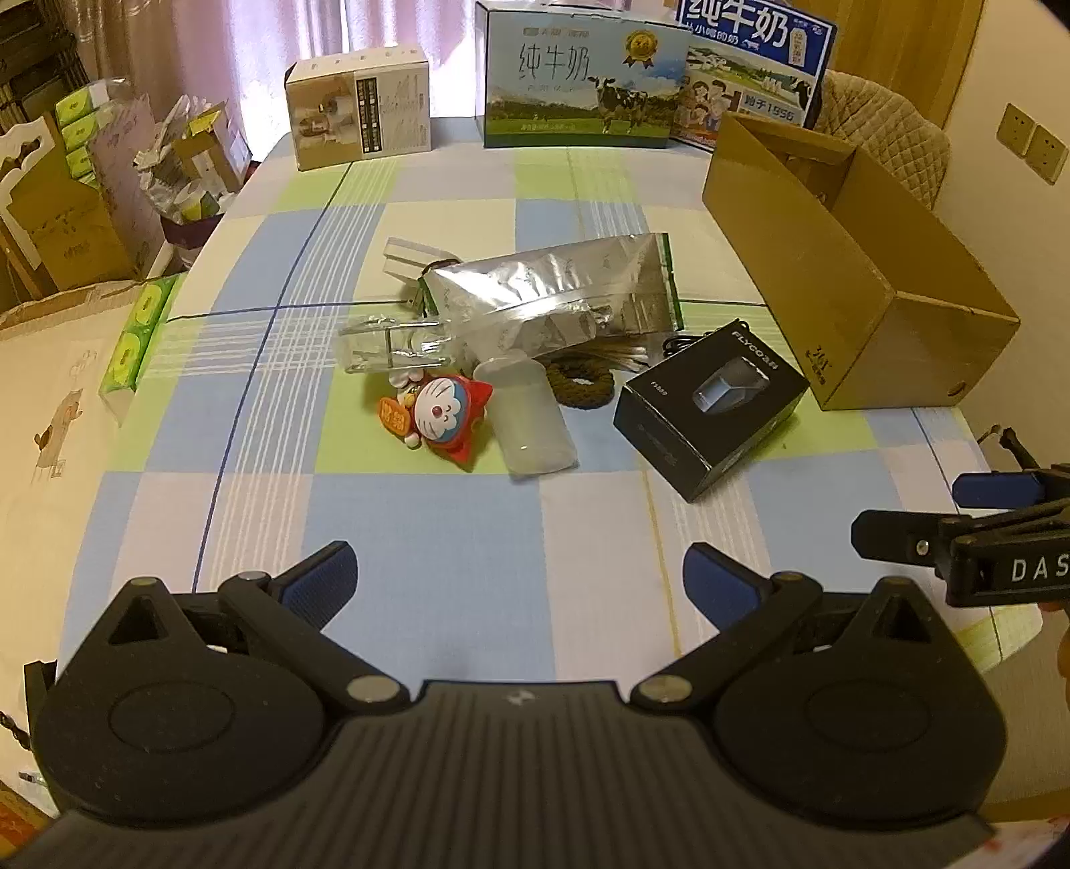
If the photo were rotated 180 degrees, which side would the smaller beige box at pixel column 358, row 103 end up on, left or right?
right

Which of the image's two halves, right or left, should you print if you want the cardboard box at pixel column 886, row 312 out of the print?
left

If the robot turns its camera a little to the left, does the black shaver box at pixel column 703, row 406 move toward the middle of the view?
no

